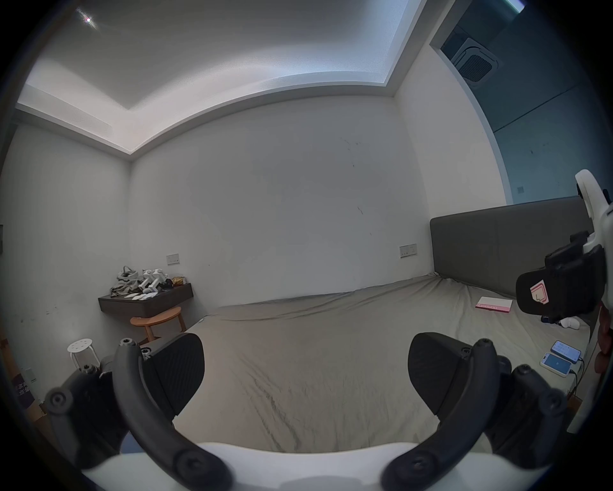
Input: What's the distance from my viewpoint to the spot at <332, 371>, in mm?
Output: 552 millimetres
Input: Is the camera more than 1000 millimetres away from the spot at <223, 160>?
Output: yes
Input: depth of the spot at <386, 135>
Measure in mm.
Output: 1398 millimetres
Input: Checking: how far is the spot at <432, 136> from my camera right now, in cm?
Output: 108.1 centimetres
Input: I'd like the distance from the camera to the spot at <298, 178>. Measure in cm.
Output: 143.5 centimetres
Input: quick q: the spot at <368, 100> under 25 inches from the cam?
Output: no
